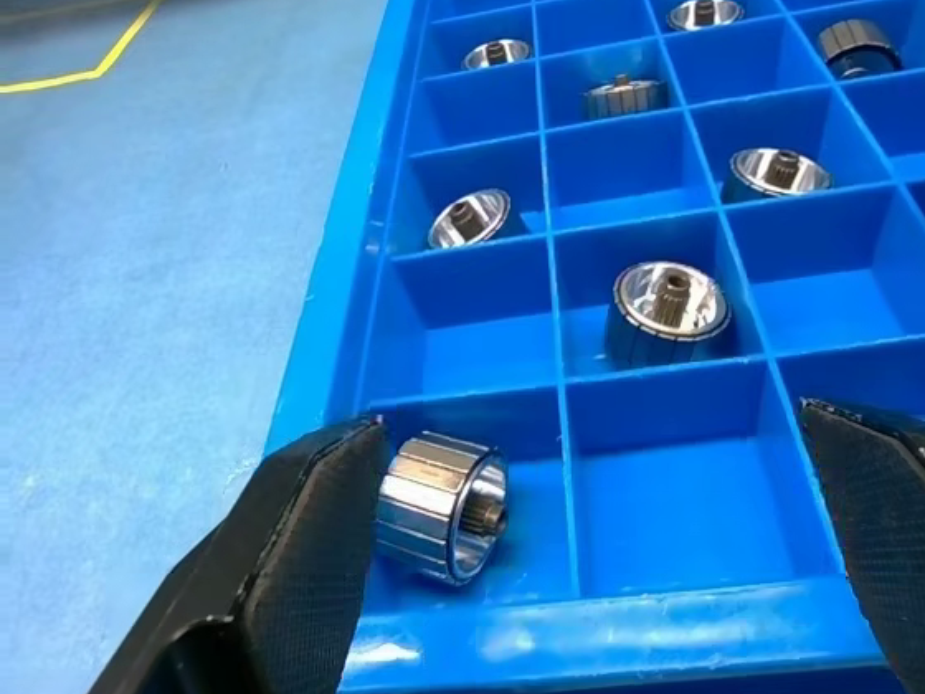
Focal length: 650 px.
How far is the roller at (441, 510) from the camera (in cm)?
15.5
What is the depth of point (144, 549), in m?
0.202
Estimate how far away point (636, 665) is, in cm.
10.3
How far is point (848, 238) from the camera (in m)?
0.202
